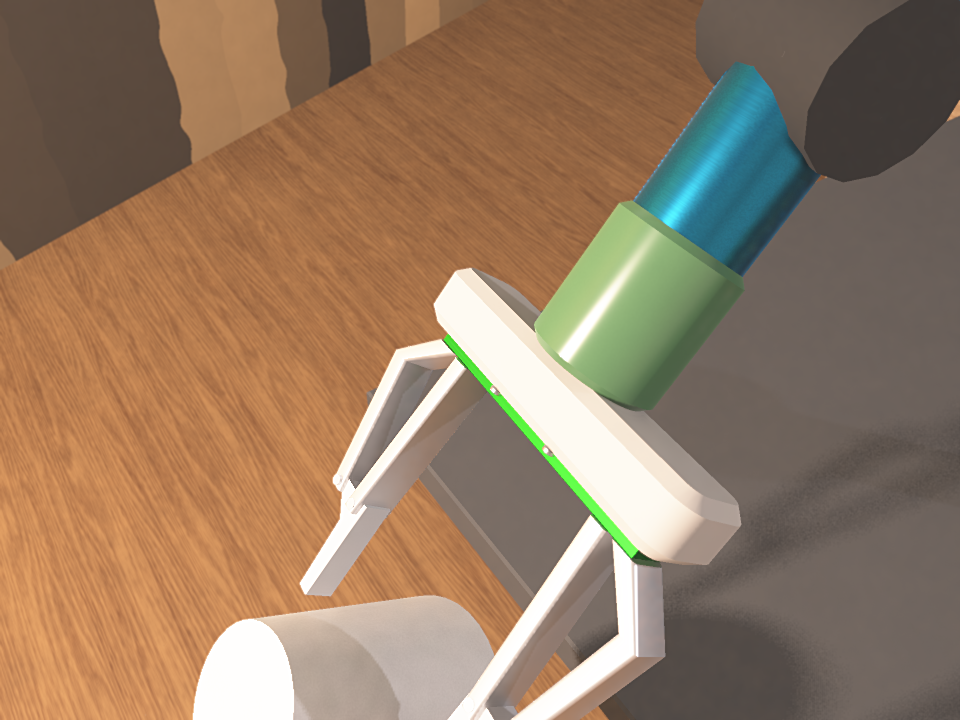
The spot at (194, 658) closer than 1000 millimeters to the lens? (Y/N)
N
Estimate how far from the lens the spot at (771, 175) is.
253 millimeters
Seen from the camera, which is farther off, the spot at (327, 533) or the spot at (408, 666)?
the spot at (327, 533)
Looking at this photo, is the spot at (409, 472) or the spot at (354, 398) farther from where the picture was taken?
the spot at (354, 398)
